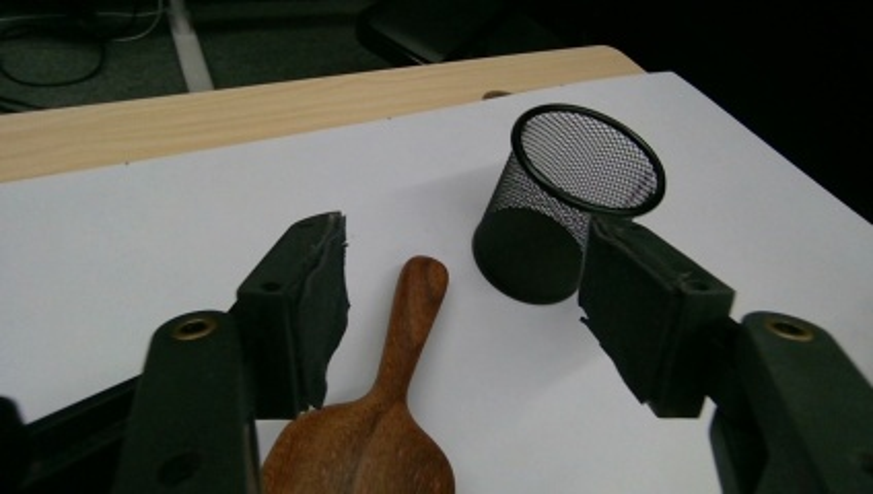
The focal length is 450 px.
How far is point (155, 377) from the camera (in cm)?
6.2
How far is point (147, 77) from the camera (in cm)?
130.0
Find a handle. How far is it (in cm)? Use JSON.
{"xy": [423, 283], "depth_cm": 26.4}
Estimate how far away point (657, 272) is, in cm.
8.0
